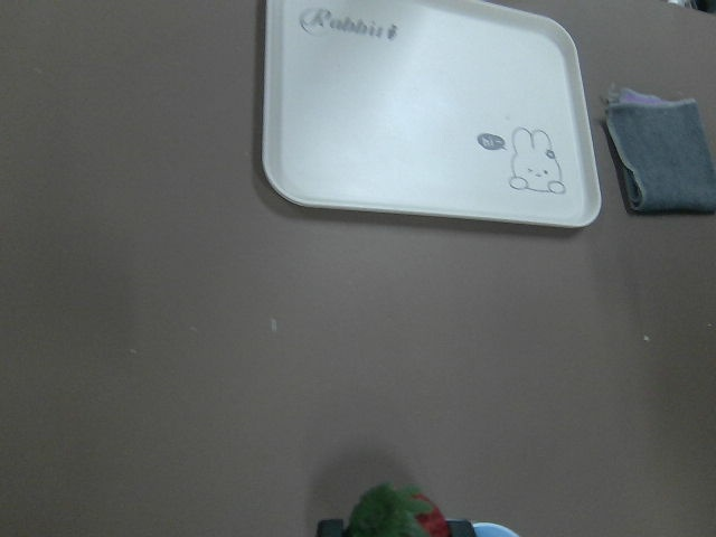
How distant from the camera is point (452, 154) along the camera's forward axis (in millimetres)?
445

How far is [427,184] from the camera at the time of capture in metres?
0.428

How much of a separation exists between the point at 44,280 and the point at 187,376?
105 millimetres

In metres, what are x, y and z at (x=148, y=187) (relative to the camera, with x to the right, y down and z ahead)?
(-0.144, -0.058, 0.355)

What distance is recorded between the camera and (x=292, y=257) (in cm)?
37.6

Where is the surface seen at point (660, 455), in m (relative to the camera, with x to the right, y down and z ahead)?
(0.255, 0.156, 0.438)

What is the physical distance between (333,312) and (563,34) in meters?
0.382

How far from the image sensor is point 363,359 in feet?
1.228

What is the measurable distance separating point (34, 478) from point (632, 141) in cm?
56.1

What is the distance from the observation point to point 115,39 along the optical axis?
0.375 m

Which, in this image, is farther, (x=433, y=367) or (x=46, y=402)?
(x=433, y=367)

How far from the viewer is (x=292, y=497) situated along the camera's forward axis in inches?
13.19

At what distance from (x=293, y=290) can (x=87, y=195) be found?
14.9 cm

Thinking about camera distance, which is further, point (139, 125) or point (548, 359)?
point (548, 359)

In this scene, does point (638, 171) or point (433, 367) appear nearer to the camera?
point (433, 367)

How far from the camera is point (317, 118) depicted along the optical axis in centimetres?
41.1

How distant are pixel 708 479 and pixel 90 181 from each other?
0.548 meters

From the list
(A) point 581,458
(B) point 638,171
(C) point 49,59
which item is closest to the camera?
(C) point 49,59

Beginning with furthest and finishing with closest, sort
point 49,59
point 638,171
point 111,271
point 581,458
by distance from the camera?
point 638,171
point 581,458
point 49,59
point 111,271

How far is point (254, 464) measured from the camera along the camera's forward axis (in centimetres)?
33.3

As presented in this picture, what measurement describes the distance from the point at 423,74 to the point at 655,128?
254 mm

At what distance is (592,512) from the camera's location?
1.322 ft

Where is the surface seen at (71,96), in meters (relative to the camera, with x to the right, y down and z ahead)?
(-0.196, -0.119, 0.354)
